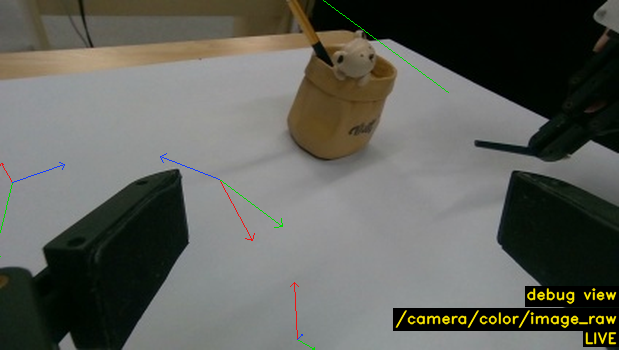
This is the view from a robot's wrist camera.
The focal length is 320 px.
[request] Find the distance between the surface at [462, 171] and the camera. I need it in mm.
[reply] 318 mm.
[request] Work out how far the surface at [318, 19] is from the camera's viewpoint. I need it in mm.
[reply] Around 1571 mm.
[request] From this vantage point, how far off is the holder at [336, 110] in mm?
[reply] 250 mm, roughly.
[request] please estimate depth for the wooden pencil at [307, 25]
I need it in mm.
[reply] That's 229 mm.
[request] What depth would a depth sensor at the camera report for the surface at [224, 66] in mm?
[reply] About 376 mm.
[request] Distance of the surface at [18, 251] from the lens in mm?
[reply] About 163 mm from the camera.
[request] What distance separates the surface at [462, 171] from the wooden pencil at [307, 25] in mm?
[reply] Approximately 207 mm.
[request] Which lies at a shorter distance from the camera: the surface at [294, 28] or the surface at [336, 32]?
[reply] the surface at [336, 32]
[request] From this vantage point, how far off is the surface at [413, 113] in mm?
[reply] Roughly 396 mm.
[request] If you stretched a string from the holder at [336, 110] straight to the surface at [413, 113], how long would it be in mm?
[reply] I get 184 mm.
